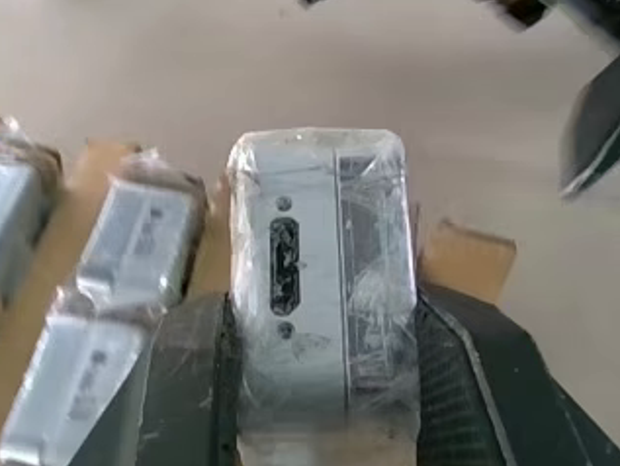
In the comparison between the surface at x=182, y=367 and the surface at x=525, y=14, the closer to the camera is the surface at x=182, y=367.
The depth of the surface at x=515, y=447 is 0.067 meters.
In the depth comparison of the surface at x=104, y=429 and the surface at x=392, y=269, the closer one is the surface at x=104, y=429.
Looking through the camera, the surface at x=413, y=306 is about 0.095 meters away.
